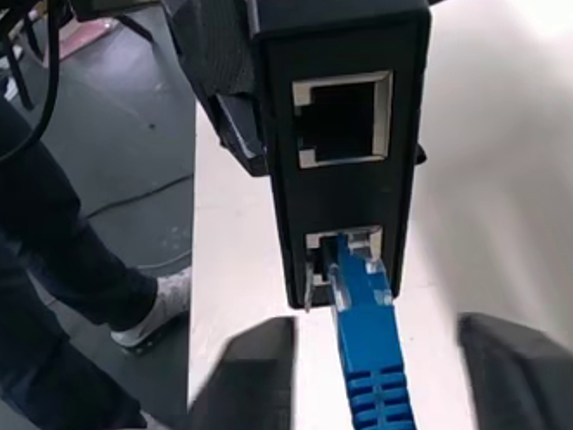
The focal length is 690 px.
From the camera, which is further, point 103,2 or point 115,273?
point 115,273

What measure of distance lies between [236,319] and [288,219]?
153 mm

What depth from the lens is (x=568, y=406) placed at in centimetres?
6.9

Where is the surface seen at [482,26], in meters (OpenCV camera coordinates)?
(0.084, -0.081, 0.299)

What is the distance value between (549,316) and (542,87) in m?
0.102

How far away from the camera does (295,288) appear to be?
4.77 inches

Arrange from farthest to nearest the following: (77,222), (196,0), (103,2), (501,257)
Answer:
(77,222), (501,257), (103,2), (196,0)

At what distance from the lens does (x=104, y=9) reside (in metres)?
0.173

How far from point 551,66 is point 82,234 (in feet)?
2.955

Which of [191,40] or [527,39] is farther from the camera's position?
[527,39]

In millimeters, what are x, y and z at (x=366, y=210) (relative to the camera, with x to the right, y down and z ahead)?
(13, -1, 109)

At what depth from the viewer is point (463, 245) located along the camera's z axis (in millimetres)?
237

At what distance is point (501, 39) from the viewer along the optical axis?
0.953 ft

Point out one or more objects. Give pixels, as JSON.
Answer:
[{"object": "blue Ethernet cable", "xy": [371, 378]}]

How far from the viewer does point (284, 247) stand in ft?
0.375

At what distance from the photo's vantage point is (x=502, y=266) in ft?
0.736

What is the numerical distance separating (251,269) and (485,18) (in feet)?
0.490

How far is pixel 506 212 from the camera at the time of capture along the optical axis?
0.778 feet
